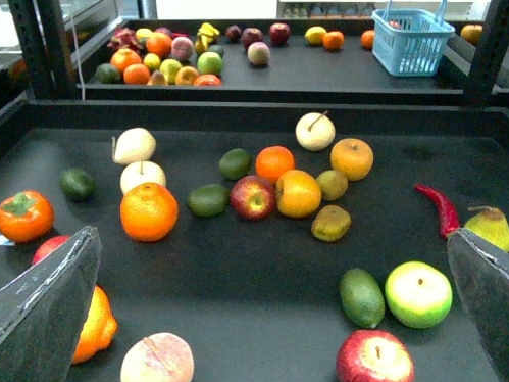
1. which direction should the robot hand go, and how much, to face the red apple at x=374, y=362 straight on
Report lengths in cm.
Move 14.4 centimeters to the right and 35.9 centimeters down to align with the red apple at x=374, y=362.
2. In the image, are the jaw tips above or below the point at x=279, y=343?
The jaw tips appear above the point at x=279, y=343 in the image.
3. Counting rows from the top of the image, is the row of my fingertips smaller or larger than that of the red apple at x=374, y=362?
The row number is smaller for the fingertips.
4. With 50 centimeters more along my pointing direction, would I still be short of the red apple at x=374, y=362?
No
